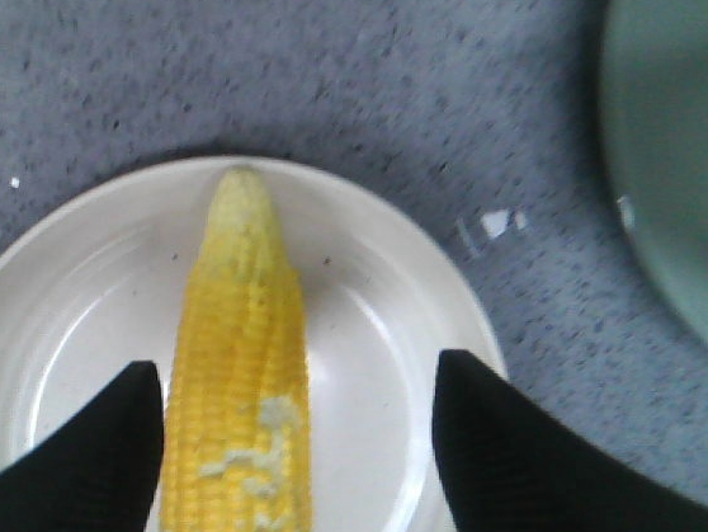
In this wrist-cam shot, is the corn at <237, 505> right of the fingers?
No
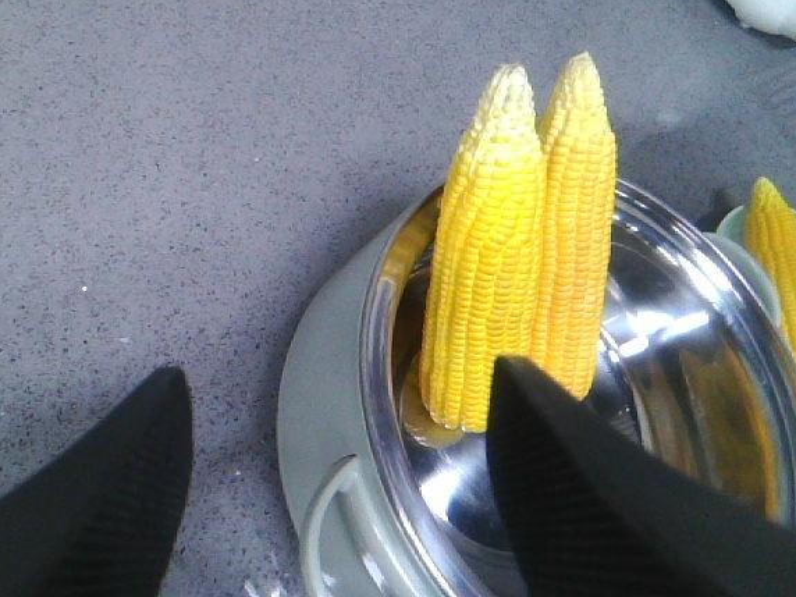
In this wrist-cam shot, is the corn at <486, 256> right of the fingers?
Yes
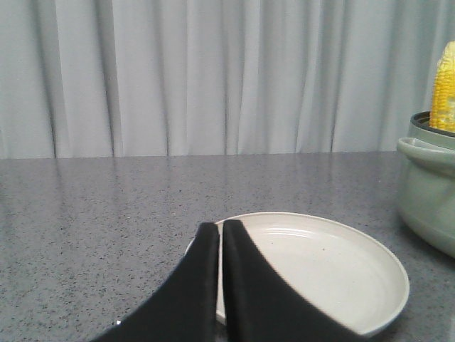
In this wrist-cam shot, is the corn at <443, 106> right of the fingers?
Yes
